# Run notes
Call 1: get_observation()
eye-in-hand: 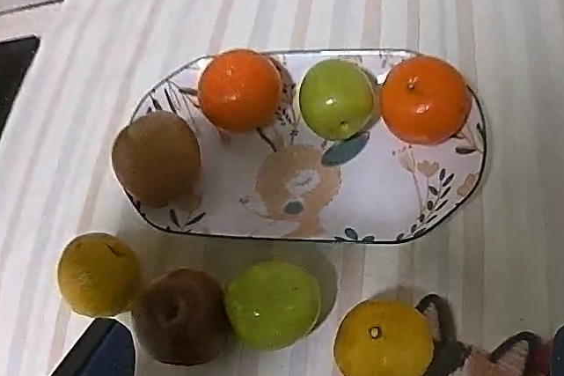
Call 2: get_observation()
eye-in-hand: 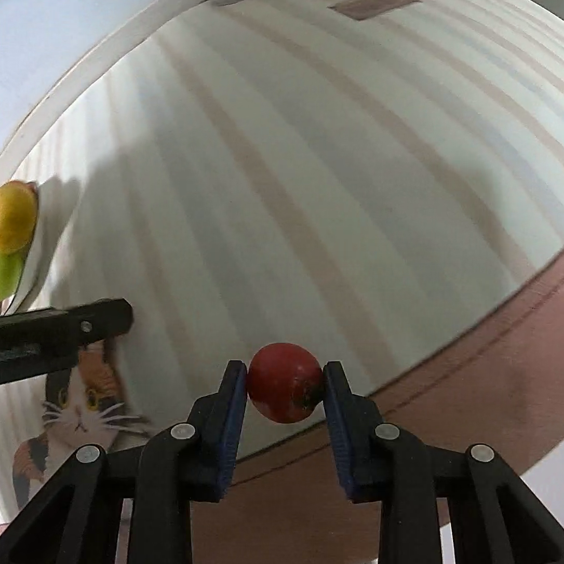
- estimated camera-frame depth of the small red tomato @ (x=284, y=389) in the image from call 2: 10.0 centimeters
